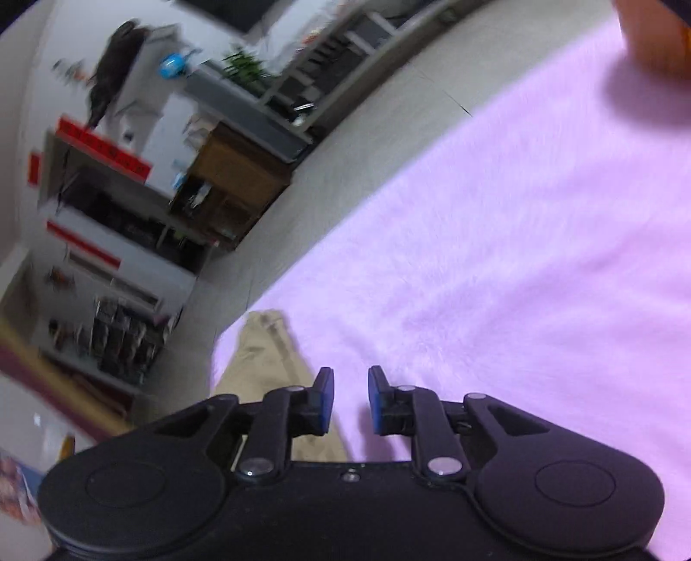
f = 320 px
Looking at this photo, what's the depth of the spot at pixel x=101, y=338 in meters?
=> 3.45 meters.
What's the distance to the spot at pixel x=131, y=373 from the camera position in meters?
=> 3.68 meters.
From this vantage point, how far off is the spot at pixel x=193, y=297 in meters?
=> 2.99 meters.
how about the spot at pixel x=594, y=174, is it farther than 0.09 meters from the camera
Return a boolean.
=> True
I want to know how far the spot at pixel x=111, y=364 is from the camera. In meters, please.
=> 3.73 meters.
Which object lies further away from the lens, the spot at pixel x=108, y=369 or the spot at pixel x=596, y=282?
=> The spot at pixel x=108, y=369.
